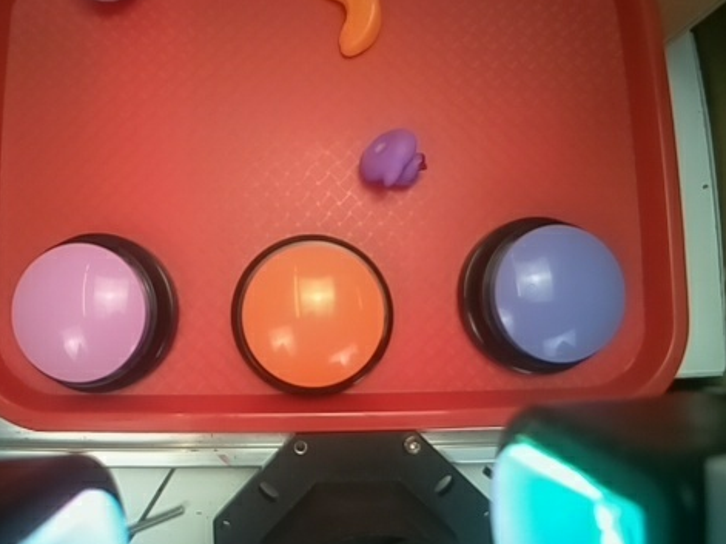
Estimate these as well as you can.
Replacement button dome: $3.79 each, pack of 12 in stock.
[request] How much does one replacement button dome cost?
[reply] $3.79 each
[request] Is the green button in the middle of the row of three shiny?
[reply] The middle button is shiny, but it is orange, not green.
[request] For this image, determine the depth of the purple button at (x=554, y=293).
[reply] It's roughly 26.4 centimetres from the lens.
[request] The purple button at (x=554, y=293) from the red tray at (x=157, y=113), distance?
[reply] My estimate is 24.2 centimetres.
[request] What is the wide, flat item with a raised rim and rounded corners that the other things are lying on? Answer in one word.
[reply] Tray
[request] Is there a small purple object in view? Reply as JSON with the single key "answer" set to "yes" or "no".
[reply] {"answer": "yes"}
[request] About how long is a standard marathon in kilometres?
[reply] About 42.2 kilometres
